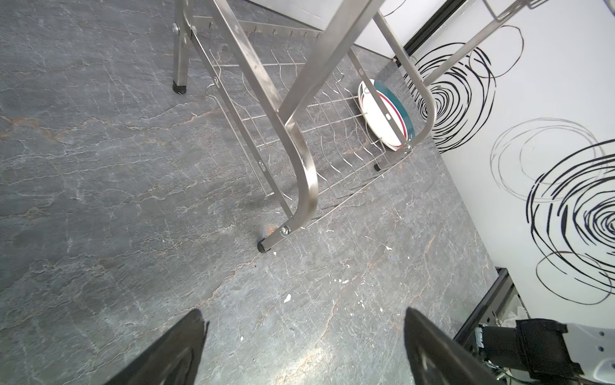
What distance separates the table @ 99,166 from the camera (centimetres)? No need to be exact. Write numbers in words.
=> Twenty-two centimetres
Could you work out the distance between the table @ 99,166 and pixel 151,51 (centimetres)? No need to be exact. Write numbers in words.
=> Seventeen centimetres
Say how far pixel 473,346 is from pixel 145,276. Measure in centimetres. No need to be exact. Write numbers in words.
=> Fifty-six centimetres
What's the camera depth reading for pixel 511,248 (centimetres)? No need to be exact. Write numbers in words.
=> Sixty-two centimetres
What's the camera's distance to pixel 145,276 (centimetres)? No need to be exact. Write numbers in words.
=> Twenty-one centimetres
